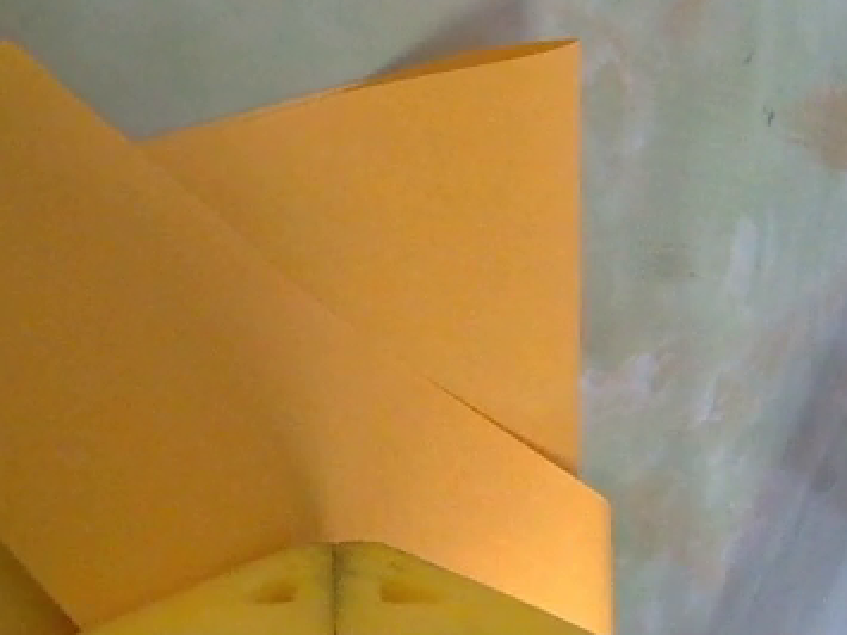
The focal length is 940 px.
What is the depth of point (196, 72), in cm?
7.3
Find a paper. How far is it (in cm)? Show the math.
Pixel: (146, 409)
Opposite edges: (71, 613), (312, 298)
Span in the image = √((312 − 71)² + (613 − 298)²) = 397 px
Real span ≈ 3.2 cm
Depth = focal length × real span / span in the image = 940 × 3.2 / 397 = 7.6 cm
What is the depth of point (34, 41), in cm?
6.3
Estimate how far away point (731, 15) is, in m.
0.14
